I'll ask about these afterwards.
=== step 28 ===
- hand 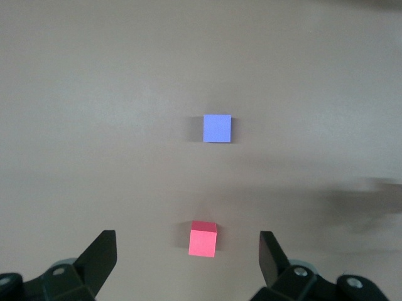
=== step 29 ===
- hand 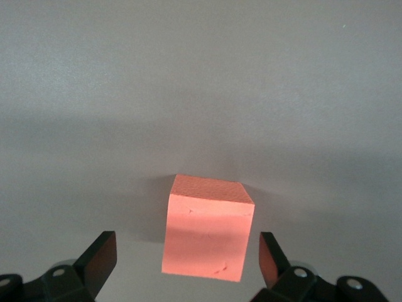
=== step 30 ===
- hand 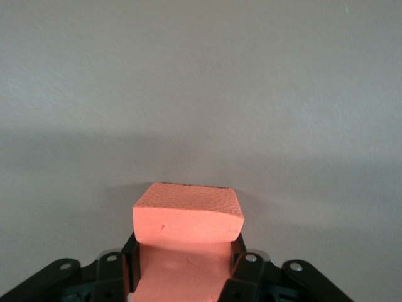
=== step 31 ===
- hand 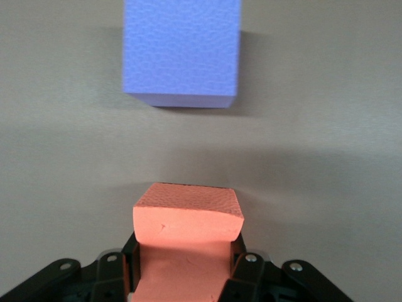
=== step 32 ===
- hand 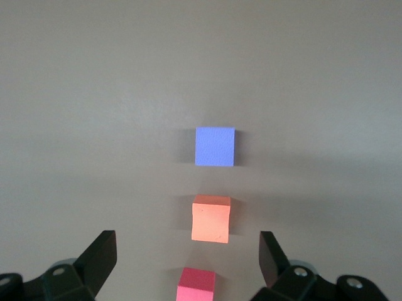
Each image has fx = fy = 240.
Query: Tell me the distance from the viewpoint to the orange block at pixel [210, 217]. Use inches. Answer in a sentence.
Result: Judging by eye, the orange block at pixel [210, 217] is 15.4 inches from the camera.
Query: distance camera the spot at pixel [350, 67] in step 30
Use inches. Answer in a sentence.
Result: Looking through the camera, the spot at pixel [350, 67] in step 30 is about 6.9 inches away.
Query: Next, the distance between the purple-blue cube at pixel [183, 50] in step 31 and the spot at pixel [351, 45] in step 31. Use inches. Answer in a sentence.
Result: The direct distance between the purple-blue cube at pixel [183, 50] in step 31 and the spot at pixel [351, 45] in step 31 works out to 5.3 inches.
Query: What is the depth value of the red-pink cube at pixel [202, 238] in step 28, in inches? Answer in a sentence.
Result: The range from the camera to the red-pink cube at pixel [202, 238] in step 28 is 22.1 inches.
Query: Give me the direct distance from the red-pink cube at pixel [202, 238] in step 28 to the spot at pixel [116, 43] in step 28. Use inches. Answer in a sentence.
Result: The spot at pixel [116, 43] in step 28 lies at a distance from the red-pink cube at pixel [202, 238] in step 28 of about 19.9 inches.
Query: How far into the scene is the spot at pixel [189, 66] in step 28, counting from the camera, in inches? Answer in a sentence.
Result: The estimated depth of the spot at pixel [189, 66] in step 28 from the camera is 23.0 inches.
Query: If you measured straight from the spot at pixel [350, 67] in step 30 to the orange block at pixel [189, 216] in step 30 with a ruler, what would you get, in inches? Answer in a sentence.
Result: The spot at pixel [350, 67] in step 30 and the orange block at pixel [189, 216] in step 30 are 6.2 inches apart.
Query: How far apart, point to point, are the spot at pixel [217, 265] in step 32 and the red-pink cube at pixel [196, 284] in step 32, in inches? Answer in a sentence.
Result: As the crow flies, the spot at pixel [217, 265] in step 32 to the red-pink cube at pixel [196, 284] in step 32 is 2.2 inches.
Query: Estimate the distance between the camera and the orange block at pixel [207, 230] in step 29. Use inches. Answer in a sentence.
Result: The photo places the orange block at pixel [207, 230] in step 29 at a depth of 6.4 inches.
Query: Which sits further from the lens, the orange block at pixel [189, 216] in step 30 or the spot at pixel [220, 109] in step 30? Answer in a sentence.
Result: Between the spot at pixel [220, 109] in step 30 and the orange block at pixel [189, 216] in step 30, the greater distance from the camera belongs to the spot at pixel [220, 109] in step 30.
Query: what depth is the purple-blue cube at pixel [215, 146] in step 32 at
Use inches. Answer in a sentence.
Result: The distance between the lens and the purple-blue cube at pixel [215, 146] in step 32 is 14.9 inches.
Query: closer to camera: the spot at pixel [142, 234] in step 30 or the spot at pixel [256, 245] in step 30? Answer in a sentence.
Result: The spot at pixel [142, 234] in step 30 and the spot at pixel [256, 245] in step 30 differ in depth, and the closer of them is the spot at pixel [142, 234] in step 30.
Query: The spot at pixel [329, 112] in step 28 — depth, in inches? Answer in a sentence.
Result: Seen from the camera, the spot at pixel [329, 112] in step 28 lies at a depth of 23.3 inches.
